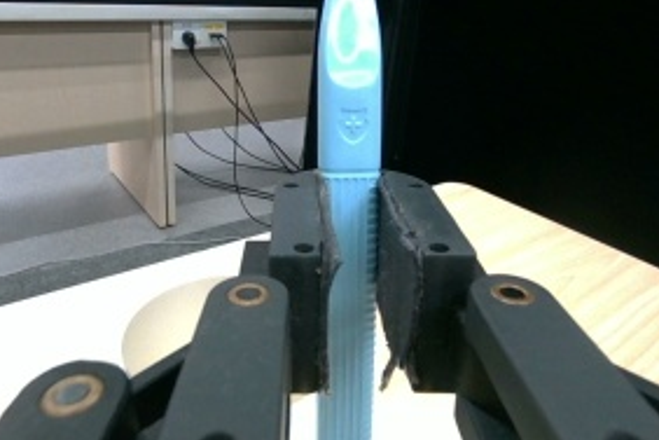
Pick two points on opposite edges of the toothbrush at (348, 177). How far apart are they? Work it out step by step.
True size ≈ 1.1 cm
Opposite edges: (323, 177), (377, 177)
Apparent size = 377 − 323 = 54 px
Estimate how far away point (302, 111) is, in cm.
185.1
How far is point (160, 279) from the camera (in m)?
0.369
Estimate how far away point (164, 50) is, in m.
1.462
